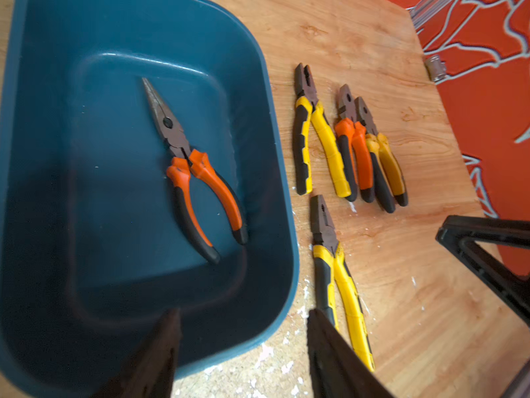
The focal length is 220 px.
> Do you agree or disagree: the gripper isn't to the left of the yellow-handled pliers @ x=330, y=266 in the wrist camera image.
disagree
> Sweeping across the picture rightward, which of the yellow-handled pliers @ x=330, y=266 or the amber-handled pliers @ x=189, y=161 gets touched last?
the yellow-handled pliers
